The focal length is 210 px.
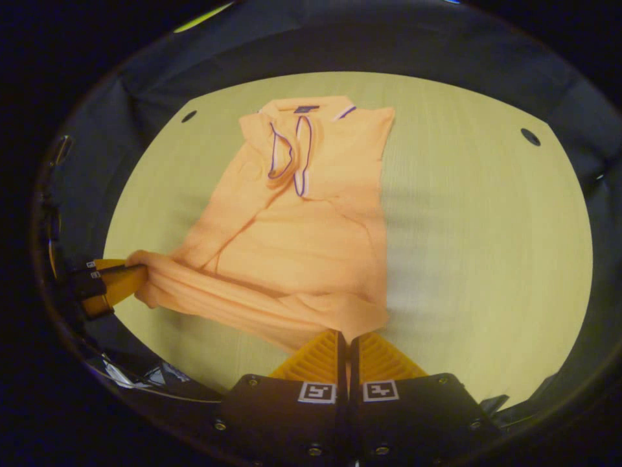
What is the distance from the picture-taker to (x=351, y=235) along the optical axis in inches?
8.46

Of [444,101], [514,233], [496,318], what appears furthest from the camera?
[444,101]

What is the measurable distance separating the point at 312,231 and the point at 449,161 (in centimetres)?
21.2

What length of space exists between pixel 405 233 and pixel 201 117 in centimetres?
60.3

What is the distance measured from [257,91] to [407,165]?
45.1cm

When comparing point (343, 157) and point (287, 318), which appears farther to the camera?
point (343, 157)

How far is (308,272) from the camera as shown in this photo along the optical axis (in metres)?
0.214

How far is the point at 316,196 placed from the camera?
0.765ft

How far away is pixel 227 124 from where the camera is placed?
0.366 meters

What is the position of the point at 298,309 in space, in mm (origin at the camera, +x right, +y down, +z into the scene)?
(-13, 77, 175)

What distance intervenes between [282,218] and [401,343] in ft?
0.670

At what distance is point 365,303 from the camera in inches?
6.73

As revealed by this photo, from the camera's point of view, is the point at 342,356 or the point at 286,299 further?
the point at 286,299

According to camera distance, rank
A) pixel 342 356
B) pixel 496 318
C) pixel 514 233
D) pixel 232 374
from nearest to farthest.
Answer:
pixel 342 356
pixel 496 318
pixel 514 233
pixel 232 374

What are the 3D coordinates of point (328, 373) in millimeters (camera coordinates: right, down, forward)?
(5, 78, 80)

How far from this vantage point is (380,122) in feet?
0.839

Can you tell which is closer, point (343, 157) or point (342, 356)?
point (342, 356)

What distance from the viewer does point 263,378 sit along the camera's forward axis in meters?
0.068

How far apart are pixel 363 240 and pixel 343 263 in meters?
0.034

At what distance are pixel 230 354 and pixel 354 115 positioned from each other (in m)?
0.430

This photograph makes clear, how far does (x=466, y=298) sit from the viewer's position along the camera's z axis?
161 mm

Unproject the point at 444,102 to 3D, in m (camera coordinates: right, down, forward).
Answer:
(0.250, -0.310, 0.271)

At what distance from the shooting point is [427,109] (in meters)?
0.270
